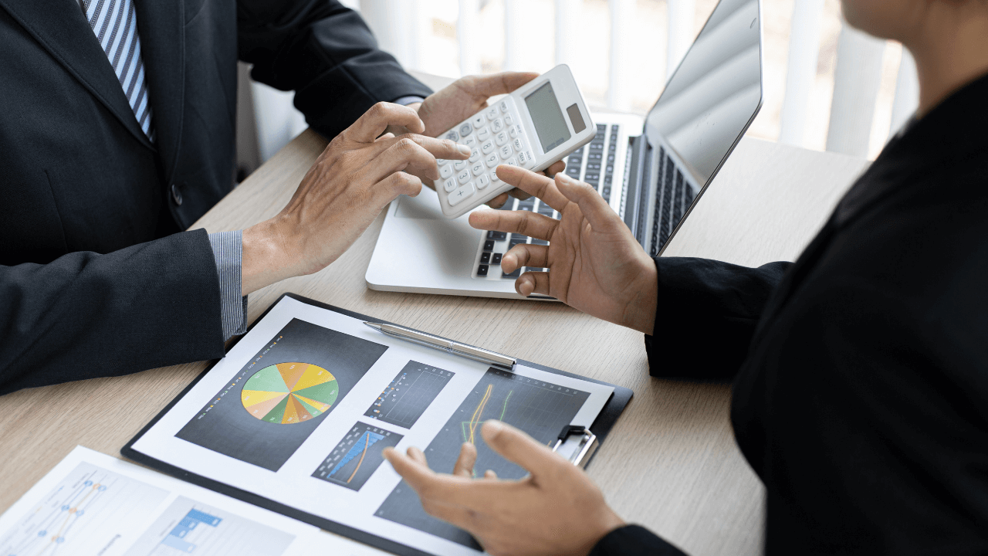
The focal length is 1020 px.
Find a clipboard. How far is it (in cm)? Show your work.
Position in the image: (346, 530)
Opposite edges: (124, 455), (618, 415)
Apparent size = √((618 − 124)² + (455 − 415)²) = 496 px
Physical size ≈ 35.3 cm
Depth = focal length × physical size ÷ apparent size = 1020 × 35.3 ÷ 496 = 72.6 cm
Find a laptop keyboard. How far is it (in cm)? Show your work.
Position in the image: (577, 169)
Opposite edges: (478, 276), (618, 130)
Apparent size = √((618 − 478)² + (276 − 130)²) = 202 px
Physical size ≈ 20.1 cm
Depth = focal length × physical size ÷ apparent size = 1020 × 20.1 ÷ 202 = 101.5 cm
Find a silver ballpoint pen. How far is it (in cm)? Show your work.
Position in the image: (447, 345)
Opposite edges: (366, 323), (514, 363)
Apparent size = √((514 − 366)² + (363 − 323)²) = 153 px
Physical size ≈ 12.0 cm
Depth = focal length × physical size ÷ apparent size = 1020 × 12.0 ÷ 153 = 80.0 cm
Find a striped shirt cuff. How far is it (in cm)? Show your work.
Position in the image: (230, 281)
Opposite edges: (225, 232), (235, 334)
Apparent size = √((235 − 225)² + (334 − 232)²) = 102 px
Physical size ≈ 8.4 cm
Depth = focal length × physical size ÷ apparent size = 1020 × 8.4 ÷ 102 = 84.0 cm
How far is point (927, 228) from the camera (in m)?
0.556
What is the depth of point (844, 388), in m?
0.575
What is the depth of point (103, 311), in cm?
79.4
